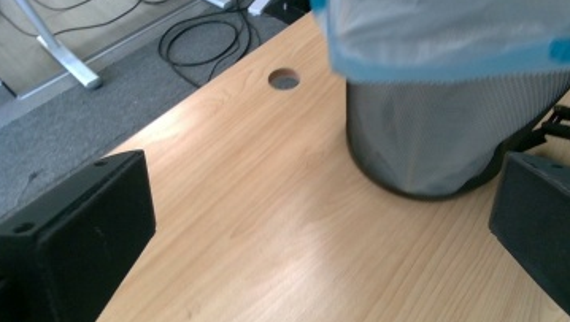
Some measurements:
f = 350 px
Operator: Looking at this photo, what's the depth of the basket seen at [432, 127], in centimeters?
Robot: Looks like 30.5 centimeters.
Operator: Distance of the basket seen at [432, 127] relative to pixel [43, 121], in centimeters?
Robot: roughly 162.3 centimeters
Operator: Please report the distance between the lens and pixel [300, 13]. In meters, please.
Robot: Approximately 1.778 meters.
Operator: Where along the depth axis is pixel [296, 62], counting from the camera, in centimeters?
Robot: Around 54.7 centimeters.
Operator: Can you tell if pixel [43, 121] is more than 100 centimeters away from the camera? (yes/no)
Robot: Yes
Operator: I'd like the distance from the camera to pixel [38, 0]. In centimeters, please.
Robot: 202.0 centimeters.
